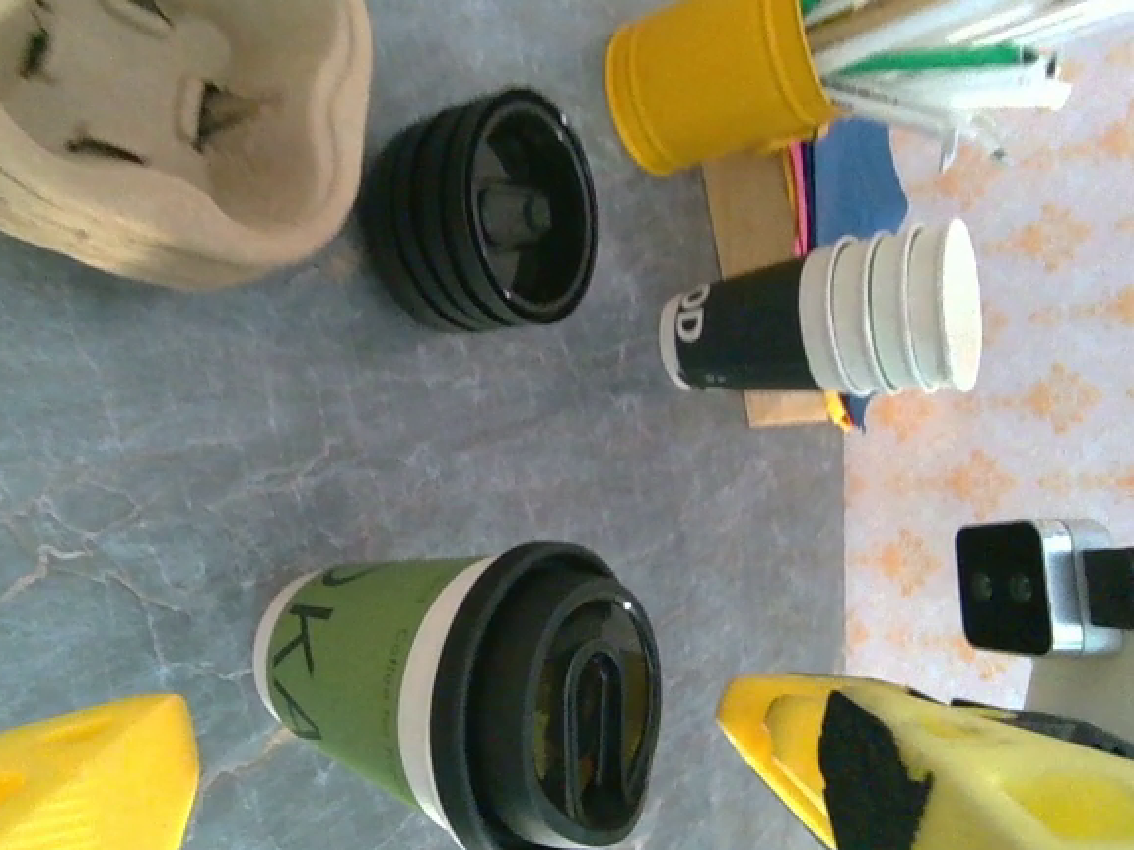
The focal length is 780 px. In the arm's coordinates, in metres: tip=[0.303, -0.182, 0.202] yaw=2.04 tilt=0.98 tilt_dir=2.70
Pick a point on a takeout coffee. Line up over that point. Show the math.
Takeout coffee: pixel (464, 708)
Going straight down, the gripper lands at: (2, 608)
Error right in the picture ≈ 0.067 m
Error up in the picture ≈ -0.021 m
Picture right, in the arm's axes = (cos(yaw), sin(yaw)) = (cos(2.04), sin(2.04)) = (-0.452, 0.892)
Picture up, in the arm's axes = (-sin(yaw), cos(yaw)) = (-0.892, -0.452)
Move = error right * picture right + error up * picture up = 0.067 * (-0.452, 0.892) + (-0.021) * (-0.892, -0.452) = (-0.012, 0.069) m
New position = tip + move = (0.303, -0.182) + (-0.012, 0.069) = (0.291, -0.113) m
Length of the move = sqrt((-0.012)^2 + 0.069^2) = 0.070 m
Lined up before moving (within 0.02 m)? 0.070 >= 0.02, so no
